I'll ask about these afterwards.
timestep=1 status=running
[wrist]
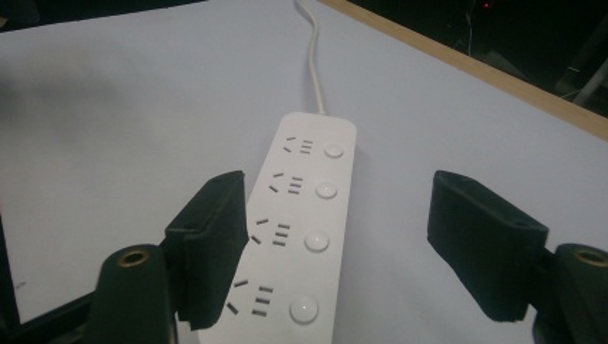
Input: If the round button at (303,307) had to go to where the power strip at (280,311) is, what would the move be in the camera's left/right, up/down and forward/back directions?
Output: 1.2 cm left, 0.2 cm down and 0.1 cm back
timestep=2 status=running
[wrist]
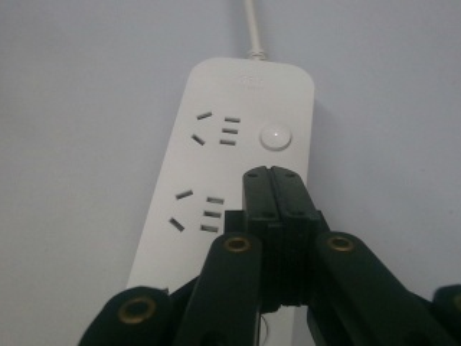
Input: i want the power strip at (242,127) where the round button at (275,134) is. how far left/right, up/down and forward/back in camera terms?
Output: 1.5 cm right, 0.4 cm down and 0.4 cm back
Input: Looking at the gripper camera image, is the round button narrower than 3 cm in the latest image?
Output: yep
